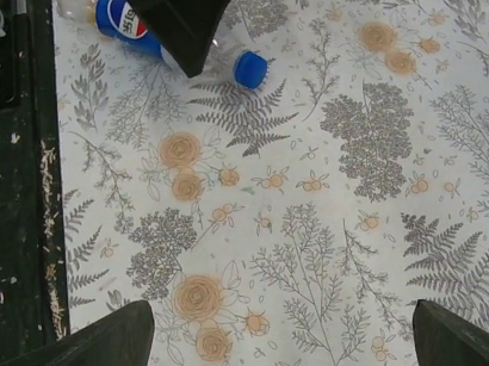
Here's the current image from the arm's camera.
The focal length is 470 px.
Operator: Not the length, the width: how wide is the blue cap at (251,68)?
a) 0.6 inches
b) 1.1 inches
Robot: b
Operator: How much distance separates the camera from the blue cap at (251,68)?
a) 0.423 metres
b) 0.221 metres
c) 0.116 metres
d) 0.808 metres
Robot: a
